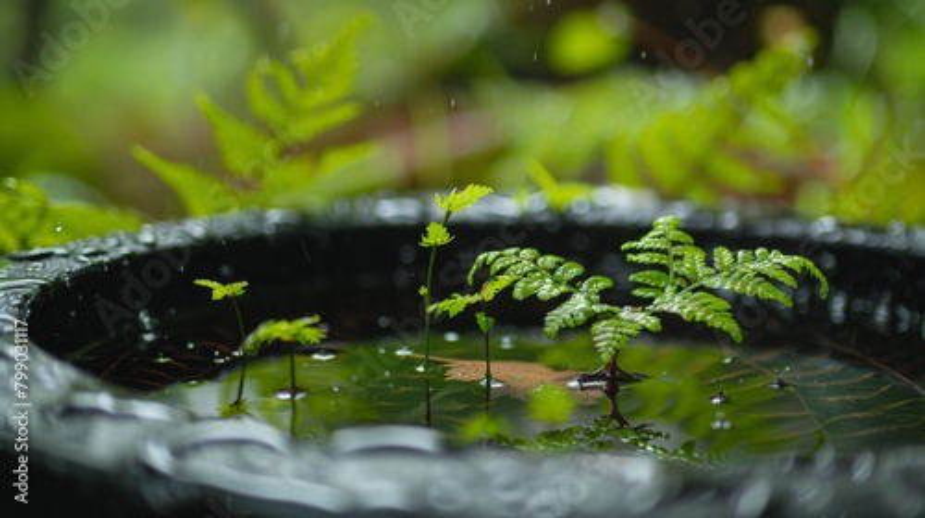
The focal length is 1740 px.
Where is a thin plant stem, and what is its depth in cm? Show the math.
Position in the image: (428, 330)
Edges: (424, 422), (446, 211)
Span in pixels = sqrt((446 - 424)**2 + (422 - 211)**2) = 212 px
Physical span ~ 5.3 cm
Depth = focal length * physical span / span in pixels = 1740 * 5.3 / 212 = 43.5 cm
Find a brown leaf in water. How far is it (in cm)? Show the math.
Position in the image: (515, 376)
Edges: (431, 359), (602, 394)
Span in pixels = sqrt((602 - 431)**2 + (394 - 359)**2) = 175 px
Physical span ~ 4.6 cm
Depth = focal length * physical span / span in pixels = 1740 * 4.6 / 175 = 45.7 cm
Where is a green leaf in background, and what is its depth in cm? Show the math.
Position in the image: (283, 137)
Edges: (182, 202), (370, 21)
Span in pixels = sqrt((370 - 182)**2 + (202 - 21)**2) = 261 px
Physical span ~ 10.2 cm
Depth = focal length * physical span / span in pixels = 1740 * 10.2 / 261 = 68.0 cm
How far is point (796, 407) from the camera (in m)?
0.439
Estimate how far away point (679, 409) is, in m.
0.438
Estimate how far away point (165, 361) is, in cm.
46.9
